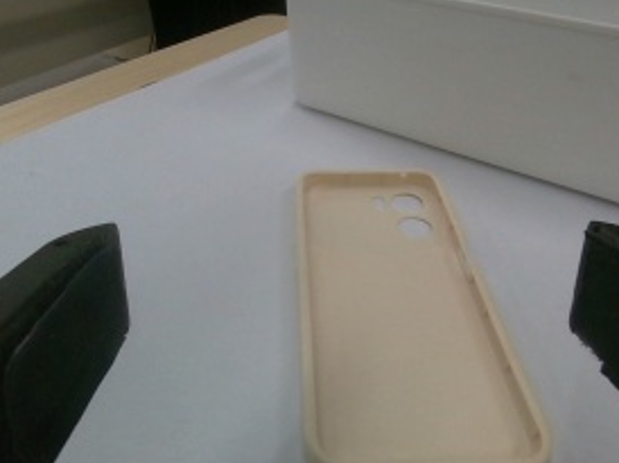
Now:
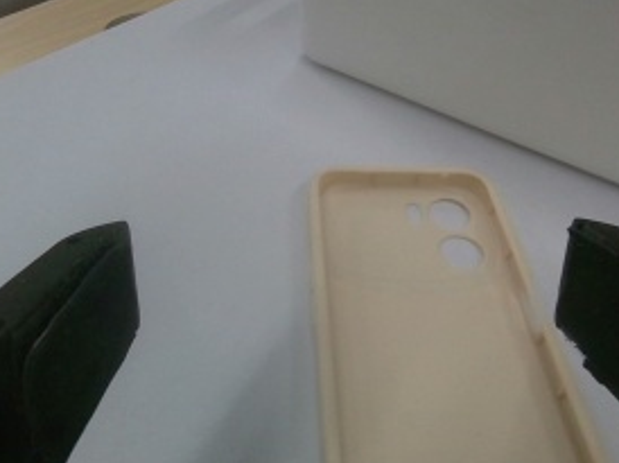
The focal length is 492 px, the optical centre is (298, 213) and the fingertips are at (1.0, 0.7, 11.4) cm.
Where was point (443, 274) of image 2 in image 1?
[400, 242]
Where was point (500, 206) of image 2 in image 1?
[445, 195]
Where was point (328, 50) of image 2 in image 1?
[314, 94]
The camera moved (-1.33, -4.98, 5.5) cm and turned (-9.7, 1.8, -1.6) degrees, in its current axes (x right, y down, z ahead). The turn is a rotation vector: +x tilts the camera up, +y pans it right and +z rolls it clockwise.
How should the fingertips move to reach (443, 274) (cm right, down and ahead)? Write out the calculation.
In image 1: (400, 242)
Lens distortion: small
With the camera's turn undone = (400, 242) rotated by (9.7, -1.8, 1.6) degrees = (385, 161)
Shift in y = 161 - 274 = -113 px
Pixels from centre = 161 - 213 = -52 px
Depth = (focal length · move down - pixels from centre · move ahead) / shift = (492 · (-4.98) - (-52) · 5.5) / (-113) = (-2450.16 - (-286)) / (-113) = -2164.16 / (-113) = 19.2 cm
Right of the camera = (x - centre x) · depth / focal length = (443 - 298) · 19.2 / 492 = 5.7 cm
Down from the camera = (y - centre y) · depth / focal length = (274 - 213) · 19.2 / 492 = 2.4 cm
From the fingertips = (right, down, depth) - fingertips = (5.7, 2.4, 19.2) - (1.0, 0.7, 11.4) = (4.7, 1.7, 7.8) cm
Is that point where the fingertips would close? no
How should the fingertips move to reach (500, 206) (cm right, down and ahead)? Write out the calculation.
In image 1: (445, 195)
Lens distortion: small
With the camera's turn undone = (445, 195) rotated by (9.7, -1.8, 1.6) degrees = (433, 115)
Shift in y = 115 - 206 = -91 px
Pixels from centre = 115 - 213 = -98 px
Depth = (focal length · move down - pixels from centre · move ahead) / shift = (492 · (-4.98) - (-98) · 5.5) / (-91) = (-2450.16 - (-539)) / (-91) = -1911.16 / (-91) = 21.0 cm
Right of the camera = (x - centre x) · depth / focal length = (500 - 298) · 21.0 / 492 = 8.6 cm
Down from the camera = (y - centre y) · depth / focal length = (206 - 213) · 21.0 / 492 = -0.3 cm
From the fingertips = (right, down, depth) - fingertips = (8.6, -0.3, 21.0) - (1.0, 0.7, 11.4) = (7.6, -1.0, 9.6) cm
Is that point where the fingertips would close? no
